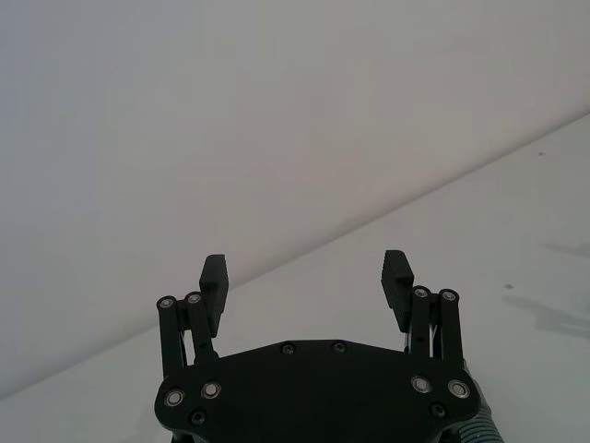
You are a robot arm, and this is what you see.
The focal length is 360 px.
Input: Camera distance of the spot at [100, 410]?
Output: 0.335 m
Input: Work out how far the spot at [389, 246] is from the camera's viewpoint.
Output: 0.435 m
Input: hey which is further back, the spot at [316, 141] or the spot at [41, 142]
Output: The spot at [316, 141]
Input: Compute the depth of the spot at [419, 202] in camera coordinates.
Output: 0.506 m
